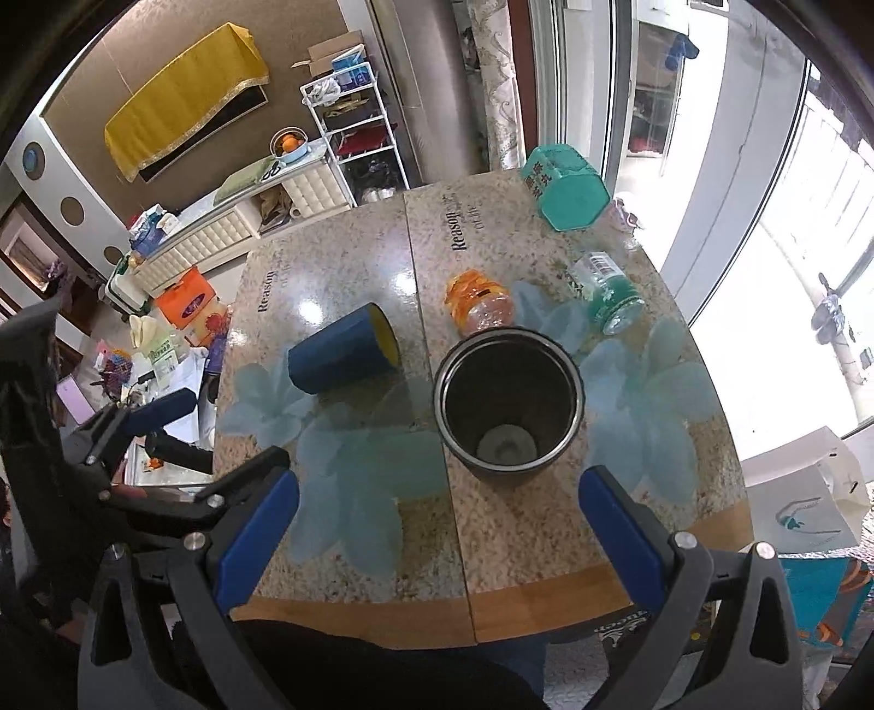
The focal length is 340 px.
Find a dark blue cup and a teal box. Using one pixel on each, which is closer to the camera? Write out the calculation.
Dark blue cup: at (353, 348), depth: about 30.8 cm
Teal box: at (568, 188), depth: about 35.5 cm
Compare the depths: 30.8 < 35.5
Closer to the camera: dark blue cup
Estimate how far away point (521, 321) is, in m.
0.36
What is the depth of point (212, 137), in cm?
127.8
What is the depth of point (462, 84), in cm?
114.8
